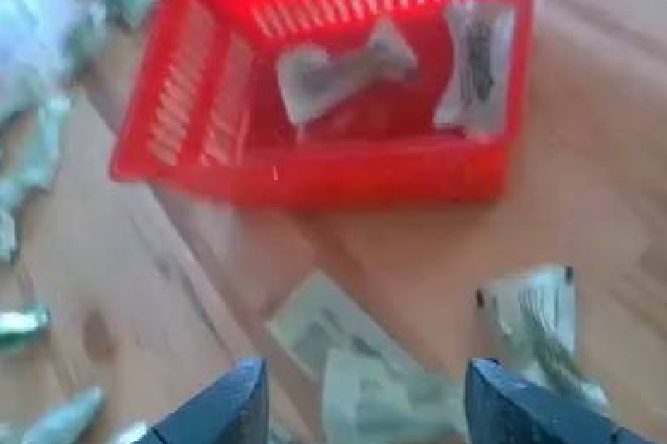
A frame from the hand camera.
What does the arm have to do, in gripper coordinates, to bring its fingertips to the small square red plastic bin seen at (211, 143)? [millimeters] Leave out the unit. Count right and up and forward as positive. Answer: (-59, +28, +151)
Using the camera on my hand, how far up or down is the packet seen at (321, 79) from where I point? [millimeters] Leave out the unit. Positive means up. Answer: +54
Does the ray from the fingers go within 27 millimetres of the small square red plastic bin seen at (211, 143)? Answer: No.
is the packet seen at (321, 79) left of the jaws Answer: Yes.
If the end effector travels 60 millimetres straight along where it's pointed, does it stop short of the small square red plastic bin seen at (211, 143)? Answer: Yes.
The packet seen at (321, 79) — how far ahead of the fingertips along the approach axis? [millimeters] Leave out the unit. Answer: 161
